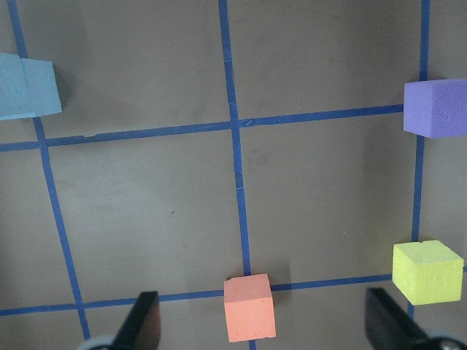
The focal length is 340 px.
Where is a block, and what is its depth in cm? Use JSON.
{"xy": [249, 306], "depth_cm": 42.5}
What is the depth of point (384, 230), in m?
0.467
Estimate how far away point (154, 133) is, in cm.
42.7
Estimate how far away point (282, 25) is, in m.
0.397
